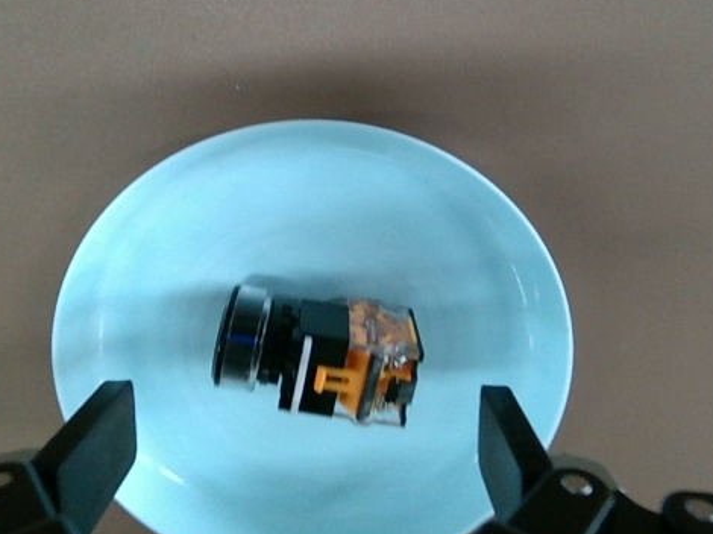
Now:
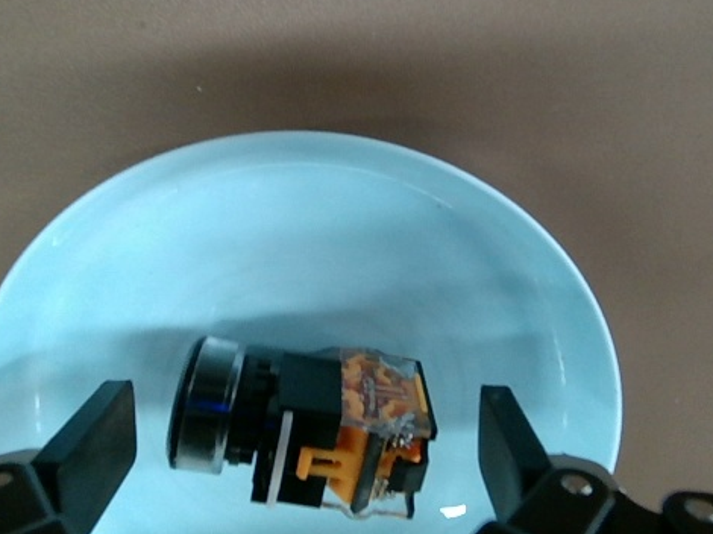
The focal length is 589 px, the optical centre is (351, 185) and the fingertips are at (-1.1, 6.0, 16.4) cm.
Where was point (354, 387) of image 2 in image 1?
[359, 324]
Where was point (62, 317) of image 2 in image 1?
[124, 275]
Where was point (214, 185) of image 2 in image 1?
[248, 164]
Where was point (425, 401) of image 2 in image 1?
[415, 335]
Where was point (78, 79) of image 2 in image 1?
[141, 80]
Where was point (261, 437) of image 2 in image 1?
[287, 358]
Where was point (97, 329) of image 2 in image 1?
[152, 283]
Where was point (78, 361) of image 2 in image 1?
[135, 309]
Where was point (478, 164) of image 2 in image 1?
[461, 149]
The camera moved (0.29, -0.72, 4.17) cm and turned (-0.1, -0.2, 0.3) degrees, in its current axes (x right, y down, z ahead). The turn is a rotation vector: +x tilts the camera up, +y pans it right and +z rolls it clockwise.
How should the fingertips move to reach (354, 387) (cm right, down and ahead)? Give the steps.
In image 1: (359, 324)
Lens distortion: small
Corrected for the turn = (359, 324) rotated by (0.1, 0.2, -0.3) degrees = (362, 323)
Parallax in y = 323 - 387 = -64 px
Pixels from centre = 323 - 185 = 138 px
Depth = (focal length * move down - pixels from centre * move ahead) / parallax = (589 * (-0.72) - 138 * 4.17) / (-64) = (-424.08 - 575.46) / (-64) = -999.54 / (-64) = 15.6 cm
Right of the camera = (x - centre x) * depth / focal length = (354 - 351) * 15.6 / 589 = 0.1 cm
Down from the camera = (y - centre y) * depth / focal length = (387 - 185) * 15.6 / 589 = 5.4 cm
Offset = (right, down, depth) - fingertips = (0.1, 5.4, 15.6) - (-1.1, 6.0, 16.4) = (1.2, -0.6, -0.8) cm
Would closing now pinch that exact spot? yes
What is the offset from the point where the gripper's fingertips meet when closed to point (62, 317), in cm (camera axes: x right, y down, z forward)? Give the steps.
In image 1: (124, 275)
Lens distortion: small
Corrected for the turn = (124, 275) rotated by (0.1, 0.2, -0.3) degrees = (127, 275)
Parallax in x = 127 - 62 = 65 px
Pixels from centre = 127 - 351 = -224 px
Depth = (focal length * move right - pixels from centre * move ahead) / parallax = (589 * 0.29 - (-224) * 4.17) / 65 = (170.81 - (-934.08)) / 65 = 1104.89 / 65 = 17.0 cm
Right of the camera = (x - centre x) * depth / focal length = (62 - 351) * 17.0 / 589 = -8.3 cm
Down from the camera = (y - centre y) * depth / focal length = (317 - 185) * 17.0 / 589 = 3.8 cm
Offset = (right, down, depth) - fingertips = (-8.3, 3.8, 17.0) - (-1.1, 6.0, 16.4) = (-7.2, -2.2, 0.6) cm
Would closing now pinch that exact spot? no
